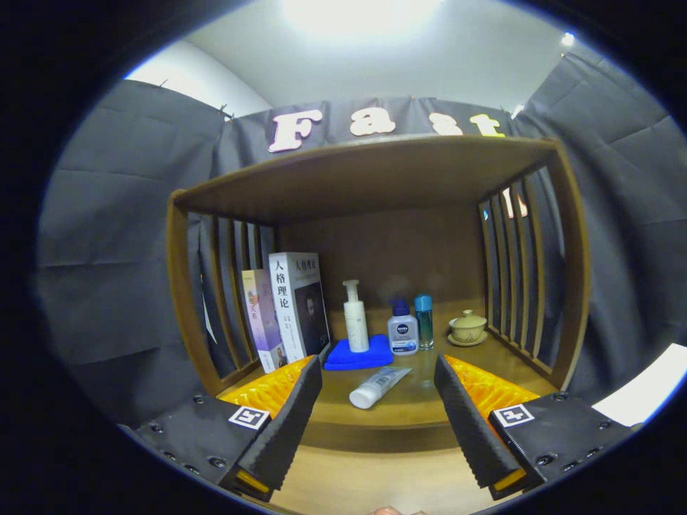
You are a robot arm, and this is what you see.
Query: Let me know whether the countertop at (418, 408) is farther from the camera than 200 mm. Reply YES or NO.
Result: YES.
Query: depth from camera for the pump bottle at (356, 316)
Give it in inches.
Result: Approximately 18.3 in.
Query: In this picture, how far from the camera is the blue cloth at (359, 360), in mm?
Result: Approximately 407 mm.
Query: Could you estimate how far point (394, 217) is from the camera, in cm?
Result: Approximately 55.8 cm.
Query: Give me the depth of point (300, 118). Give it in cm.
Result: Approximately 113.3 cm.
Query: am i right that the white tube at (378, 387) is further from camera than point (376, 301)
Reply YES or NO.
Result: NO.
